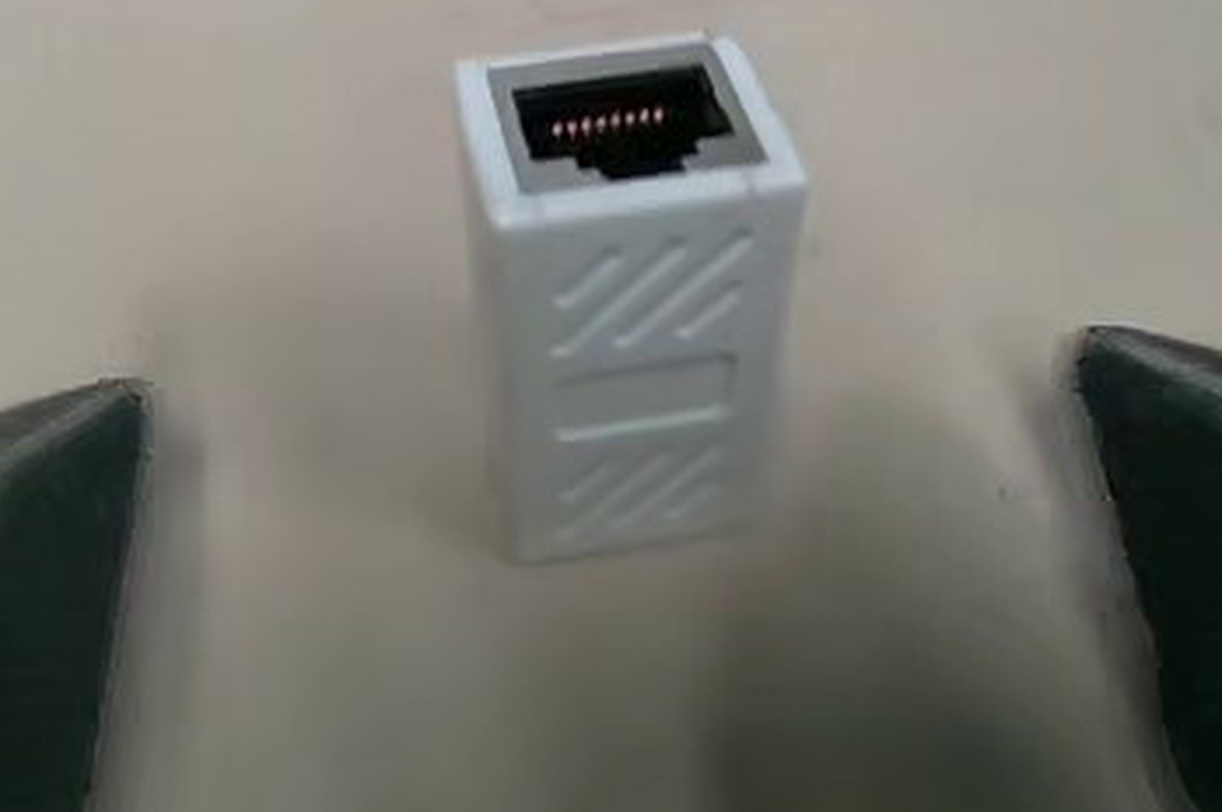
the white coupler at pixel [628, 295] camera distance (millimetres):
90
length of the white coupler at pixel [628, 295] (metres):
0.04
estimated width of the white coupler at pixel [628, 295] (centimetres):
2
